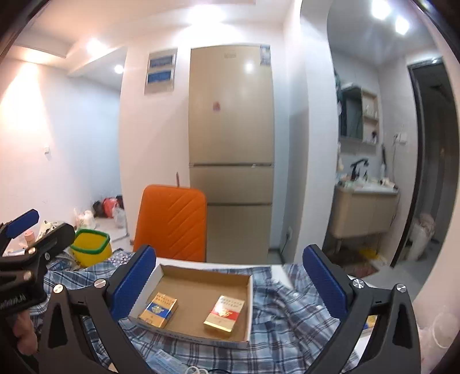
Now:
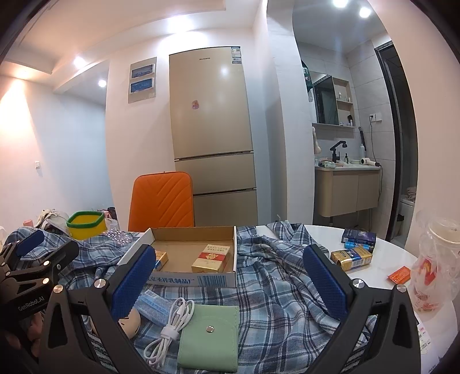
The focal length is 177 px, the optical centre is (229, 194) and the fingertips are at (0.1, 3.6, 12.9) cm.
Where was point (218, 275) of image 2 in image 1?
[231, 342]
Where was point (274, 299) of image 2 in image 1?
[280, 366]
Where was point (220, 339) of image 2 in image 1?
out of view
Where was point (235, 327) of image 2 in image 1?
out of view
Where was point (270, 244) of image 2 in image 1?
[285, 303]
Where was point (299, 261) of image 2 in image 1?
[311, 331]
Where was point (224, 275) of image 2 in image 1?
[237, 343]
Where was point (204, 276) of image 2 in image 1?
[217, 341]
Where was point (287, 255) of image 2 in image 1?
[301, 322]
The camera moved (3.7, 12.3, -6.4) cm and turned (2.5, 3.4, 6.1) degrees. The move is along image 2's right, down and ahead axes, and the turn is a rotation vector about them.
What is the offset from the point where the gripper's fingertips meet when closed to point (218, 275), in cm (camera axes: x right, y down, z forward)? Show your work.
In image 1: (231, 342)
Lens distortion: too large to triangulate
Depth ~ 27.4 cm
Right of the camera ~ -1.8 cm
Down from the camera ~ 13.7 cm
Offset = (right, down, depth) - fingertips = (-1.8, 13.7, 27.4) - (0.1, 3.6, 12.9) = (-1.9, 10.1, 14.5) cm
Would the fingertips close on that exact spot? no
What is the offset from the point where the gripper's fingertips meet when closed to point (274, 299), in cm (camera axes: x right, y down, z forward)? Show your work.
In image 1: (280, 366)
Lens distortion: too large to triangulate
Depth ~ 24.1 cm
Right of the camera ~ 7.1 cm
Down from the camera ~ 16.8 cm
Offset = (right, down, depth) - fingertips = (7.1, 16.8, 24.1) - (0.1, 3.6, 12.9) = (7.0, 13.2, 11.2) cm
Would the fingertips close on that exact spot? no
